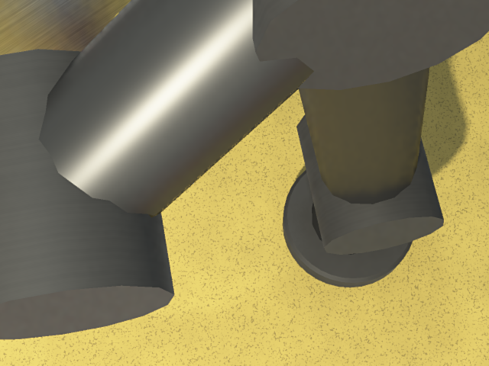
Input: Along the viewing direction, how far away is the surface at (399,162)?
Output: approx. 0.591 m
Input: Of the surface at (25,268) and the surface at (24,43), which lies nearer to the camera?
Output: the surface at (25,268)
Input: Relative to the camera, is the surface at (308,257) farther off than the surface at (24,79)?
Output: yes
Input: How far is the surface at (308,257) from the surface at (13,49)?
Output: approx. 0.365 m
